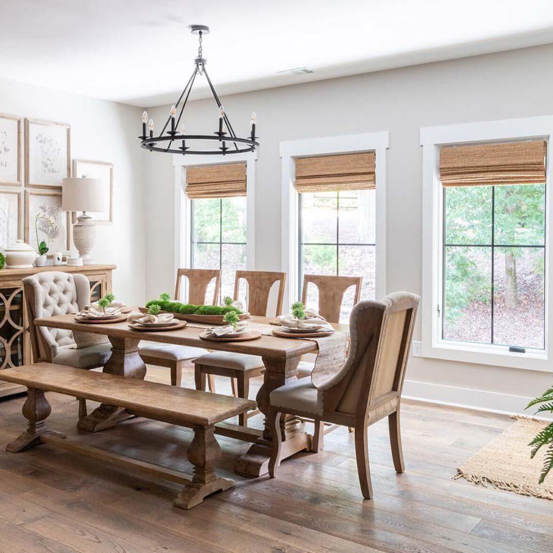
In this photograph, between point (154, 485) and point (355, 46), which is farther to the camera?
point (355, 46)

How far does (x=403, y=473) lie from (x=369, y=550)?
0.85 m

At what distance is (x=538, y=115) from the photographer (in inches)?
160

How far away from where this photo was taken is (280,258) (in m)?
5.31

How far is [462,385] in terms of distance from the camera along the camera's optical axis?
14.7 ft

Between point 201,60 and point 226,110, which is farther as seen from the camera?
point 226,110

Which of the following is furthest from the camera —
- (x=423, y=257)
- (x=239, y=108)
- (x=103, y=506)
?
(x=239, y=108)

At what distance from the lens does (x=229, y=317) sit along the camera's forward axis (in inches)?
127

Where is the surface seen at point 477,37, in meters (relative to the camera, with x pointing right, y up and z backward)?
(1.30, 1.54, -3.90)

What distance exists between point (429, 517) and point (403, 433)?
3.94 ft

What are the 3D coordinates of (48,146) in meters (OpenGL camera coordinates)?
(-1.97, 1.13, -5.23)

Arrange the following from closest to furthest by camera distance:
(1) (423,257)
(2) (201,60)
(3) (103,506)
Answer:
1. (3) (103,506)
2. (2) (201,60)
3. (1) (423,257)

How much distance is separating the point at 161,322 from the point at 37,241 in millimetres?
2211

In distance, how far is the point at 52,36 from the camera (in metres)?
3.91

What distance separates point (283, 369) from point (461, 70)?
2629 millimetres

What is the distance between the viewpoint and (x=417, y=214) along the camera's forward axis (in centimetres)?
459

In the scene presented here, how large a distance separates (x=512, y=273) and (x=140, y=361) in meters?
2.68

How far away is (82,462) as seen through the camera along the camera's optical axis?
333cm

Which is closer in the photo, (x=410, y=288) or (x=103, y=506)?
(x=103, y=506)

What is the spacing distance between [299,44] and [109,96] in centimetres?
226

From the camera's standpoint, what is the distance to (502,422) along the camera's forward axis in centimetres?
409

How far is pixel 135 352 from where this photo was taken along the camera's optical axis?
13.0 ft

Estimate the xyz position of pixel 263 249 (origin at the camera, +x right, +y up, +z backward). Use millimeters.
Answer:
(-112, 241, -5410)
